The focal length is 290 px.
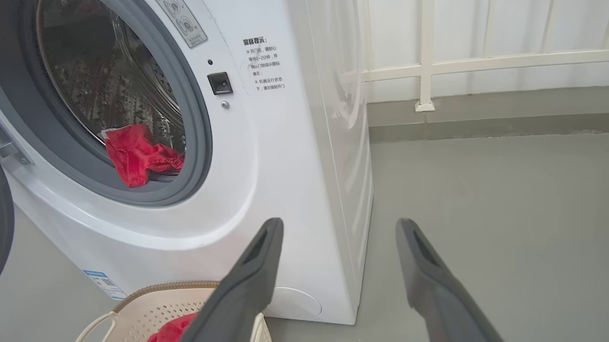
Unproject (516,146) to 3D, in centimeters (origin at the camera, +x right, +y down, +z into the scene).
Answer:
(62.3, -7.3, 78.0)

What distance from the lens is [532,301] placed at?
0.42m

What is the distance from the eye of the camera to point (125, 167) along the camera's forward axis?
1.566 feet

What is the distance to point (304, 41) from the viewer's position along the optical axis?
0.25 meters

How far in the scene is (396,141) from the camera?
3.063 ft

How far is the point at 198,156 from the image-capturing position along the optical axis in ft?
1.15

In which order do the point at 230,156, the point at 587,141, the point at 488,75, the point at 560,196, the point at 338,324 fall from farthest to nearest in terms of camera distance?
the point at 488,75
the point at 587,141
the point at 560,196
the point at 338,324
the point at 230,156

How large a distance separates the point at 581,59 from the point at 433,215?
702 mm

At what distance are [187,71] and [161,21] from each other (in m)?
0.05

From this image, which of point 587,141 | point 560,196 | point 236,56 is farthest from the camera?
point 587,141

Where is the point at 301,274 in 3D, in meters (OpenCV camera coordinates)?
(-0.004, 0.150, 0.406)

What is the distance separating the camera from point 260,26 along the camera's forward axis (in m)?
0.23

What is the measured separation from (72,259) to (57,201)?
0.519 ft

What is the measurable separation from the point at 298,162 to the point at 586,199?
0.69 m

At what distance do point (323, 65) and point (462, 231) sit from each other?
1.603 feet

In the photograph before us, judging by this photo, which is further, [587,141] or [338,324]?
[587,141]

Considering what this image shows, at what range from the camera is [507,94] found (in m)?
0.92

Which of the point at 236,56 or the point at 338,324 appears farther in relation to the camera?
the point at 338,324

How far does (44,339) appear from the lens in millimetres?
610

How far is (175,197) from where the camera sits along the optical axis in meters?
0.41

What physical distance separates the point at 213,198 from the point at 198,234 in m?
0.09

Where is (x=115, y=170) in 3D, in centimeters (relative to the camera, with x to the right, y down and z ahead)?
(-29.9, 0.0, 47.1)

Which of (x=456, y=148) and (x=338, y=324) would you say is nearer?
(x=338, y=324)
